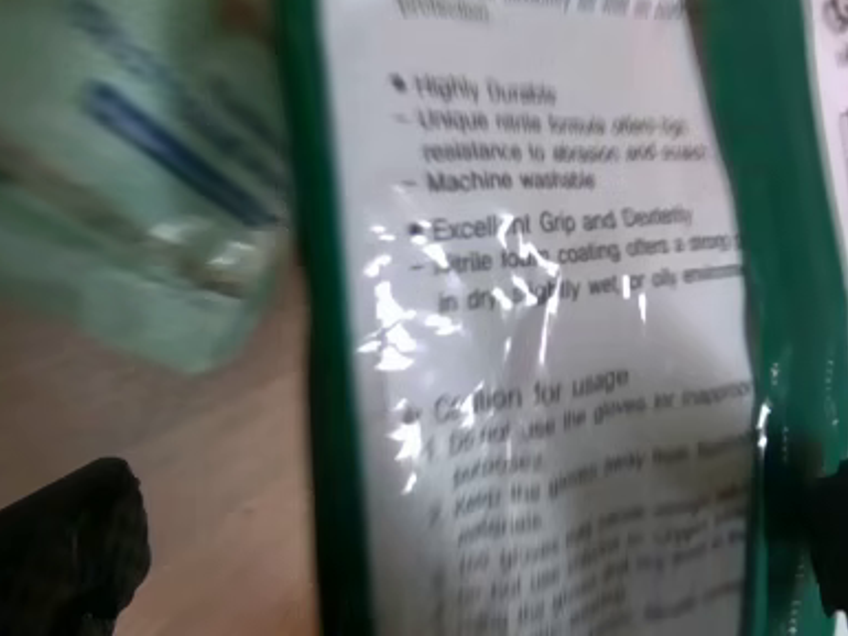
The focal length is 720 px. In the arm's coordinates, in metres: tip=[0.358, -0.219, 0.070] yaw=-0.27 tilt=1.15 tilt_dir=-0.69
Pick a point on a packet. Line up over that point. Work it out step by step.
Packet: pixel (34, 130)
Where the gripper would land: (25, 268)
Error right in the image ≈ 0.013 m
Error up in the image ≈ 0.021 m
Image right, in the arm's axes = (cos(yaw), sin(yaw)) = (cos(-0.27), sin(-0.27)) = (0.964, -0.267)
Image up, in the arm's axes = (-sin(yaw), cos(yaw)) = (0.267, 0.964)
Move = error right × image right + error up × image up = 0.013 × (0.964, -0.267) + 0.021 × (0.267, 0.964) = (0.018, 0.017) m
New position = tip + move = (0.358, -0.219) + (0.018, 0.017) = (0.376, -0.202) m
Length of the move = √(0.018² + 0.017²) = 0.025 m
Lined up to begin with (within 0.02 m)? 0.025 ≥ 0.02, so no
